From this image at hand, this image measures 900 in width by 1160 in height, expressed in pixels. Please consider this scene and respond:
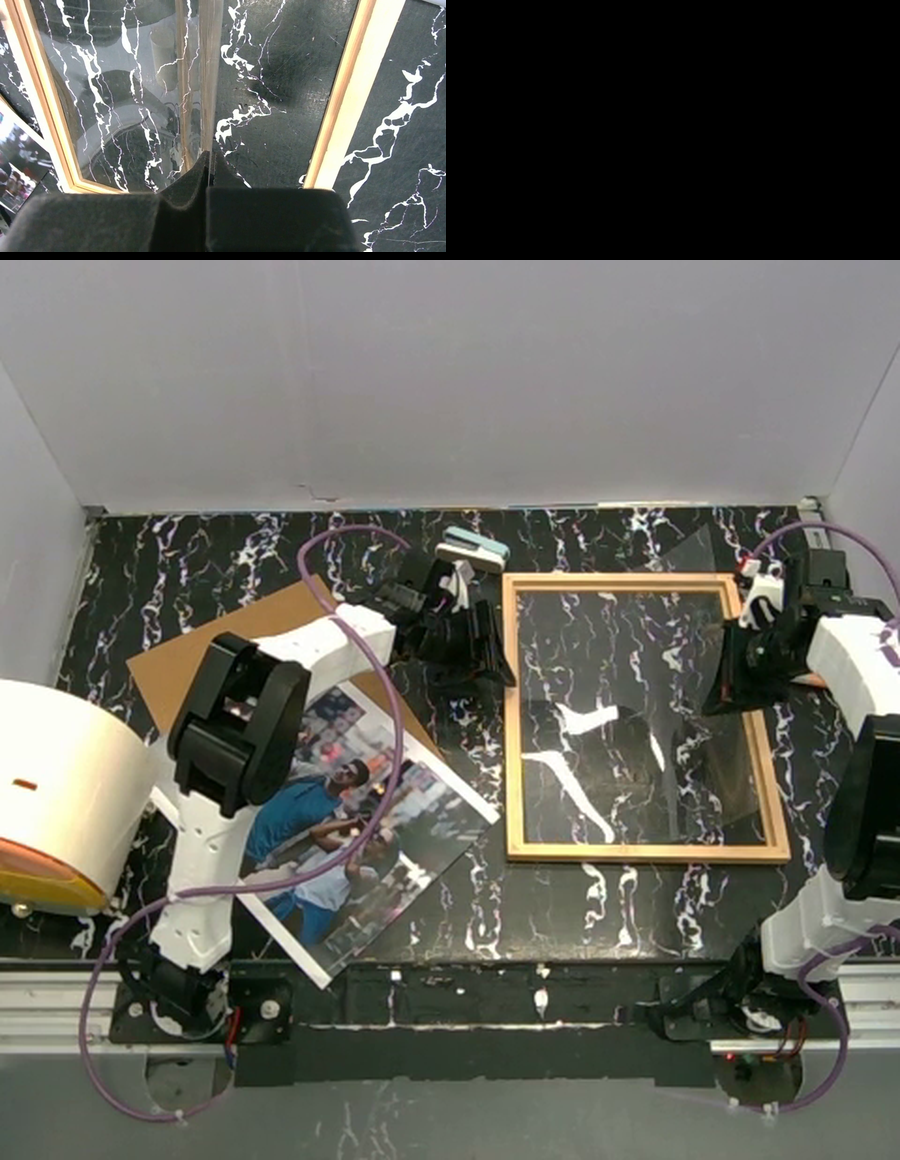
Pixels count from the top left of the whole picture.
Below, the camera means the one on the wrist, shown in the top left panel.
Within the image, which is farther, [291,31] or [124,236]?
[291,31]

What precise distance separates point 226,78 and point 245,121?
0.043 m

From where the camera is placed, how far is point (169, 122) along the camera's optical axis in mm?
240

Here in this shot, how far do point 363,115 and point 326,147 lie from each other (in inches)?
1.50

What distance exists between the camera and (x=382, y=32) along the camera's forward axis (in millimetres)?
137

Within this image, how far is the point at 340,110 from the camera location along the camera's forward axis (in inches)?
6.46

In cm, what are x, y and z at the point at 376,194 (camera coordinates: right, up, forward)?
(13.8, -6.0, 20.4)

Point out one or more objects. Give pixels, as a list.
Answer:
- clear pane (202,63)

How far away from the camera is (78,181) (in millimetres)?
327

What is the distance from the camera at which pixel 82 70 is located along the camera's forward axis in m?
0.244

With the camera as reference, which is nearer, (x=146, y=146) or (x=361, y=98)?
(x=361, y=98)

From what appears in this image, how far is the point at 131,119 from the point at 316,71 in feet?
0.636

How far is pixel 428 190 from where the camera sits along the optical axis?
0.616 ft

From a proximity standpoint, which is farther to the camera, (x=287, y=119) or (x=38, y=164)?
(x=38, y=164)

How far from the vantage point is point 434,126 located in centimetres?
16.6

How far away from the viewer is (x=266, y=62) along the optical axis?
183mm

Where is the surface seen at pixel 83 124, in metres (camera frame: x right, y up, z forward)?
(-0.174, 0.005, 0.282)

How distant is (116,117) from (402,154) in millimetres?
279
